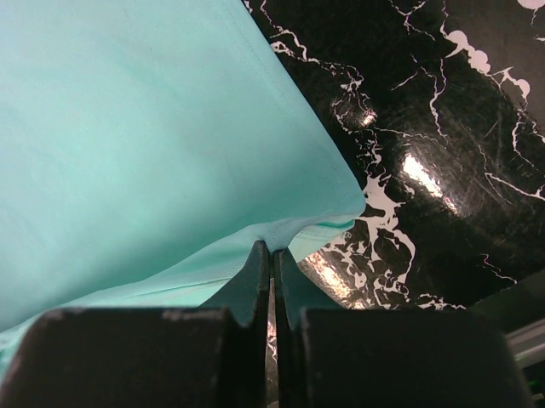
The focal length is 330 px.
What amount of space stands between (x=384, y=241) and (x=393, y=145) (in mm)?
62

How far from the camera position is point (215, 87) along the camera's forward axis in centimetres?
21.0

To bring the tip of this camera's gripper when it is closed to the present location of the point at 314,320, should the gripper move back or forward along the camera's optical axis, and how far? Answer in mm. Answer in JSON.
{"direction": "back", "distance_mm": 115}

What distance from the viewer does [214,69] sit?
0.208m

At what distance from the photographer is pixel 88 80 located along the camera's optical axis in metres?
0.230

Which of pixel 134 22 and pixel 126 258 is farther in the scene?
pixel 126 258

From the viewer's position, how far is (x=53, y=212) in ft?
0.905

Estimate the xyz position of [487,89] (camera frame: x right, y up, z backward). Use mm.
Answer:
(114, 64, -178)

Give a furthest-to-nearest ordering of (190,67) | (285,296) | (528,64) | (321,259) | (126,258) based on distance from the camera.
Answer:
1. (126,258)
2. (321,259)
3. (190,67)
4. (528,64)
5. (285,296)

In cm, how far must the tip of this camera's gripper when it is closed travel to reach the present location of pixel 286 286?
5.5

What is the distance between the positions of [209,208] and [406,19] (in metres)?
0.164

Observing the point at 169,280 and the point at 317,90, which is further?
the point at 169,280

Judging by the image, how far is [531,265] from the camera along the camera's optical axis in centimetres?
19.5

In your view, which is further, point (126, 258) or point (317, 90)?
point (126, 258)

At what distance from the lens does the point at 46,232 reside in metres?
0.283

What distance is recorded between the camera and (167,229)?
247 mm

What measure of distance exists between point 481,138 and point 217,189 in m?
0.162

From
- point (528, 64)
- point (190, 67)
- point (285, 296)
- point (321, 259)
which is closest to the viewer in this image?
point (285, 296)

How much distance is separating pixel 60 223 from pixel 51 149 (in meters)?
0.063

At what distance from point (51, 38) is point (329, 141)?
203 mm

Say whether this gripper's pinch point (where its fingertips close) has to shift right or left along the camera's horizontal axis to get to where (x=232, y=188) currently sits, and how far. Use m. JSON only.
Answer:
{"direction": "left", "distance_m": 0.028}

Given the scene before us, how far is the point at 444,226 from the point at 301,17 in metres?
0.153

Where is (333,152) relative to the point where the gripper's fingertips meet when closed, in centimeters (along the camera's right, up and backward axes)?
(3.8, 5.4, -6.0)

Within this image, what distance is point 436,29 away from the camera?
177 mm

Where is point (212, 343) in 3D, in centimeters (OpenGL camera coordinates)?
(-0.6, -1.4, -3.3)

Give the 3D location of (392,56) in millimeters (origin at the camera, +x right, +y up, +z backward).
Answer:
(65, 85, -187)

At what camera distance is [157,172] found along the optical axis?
9.28 inches
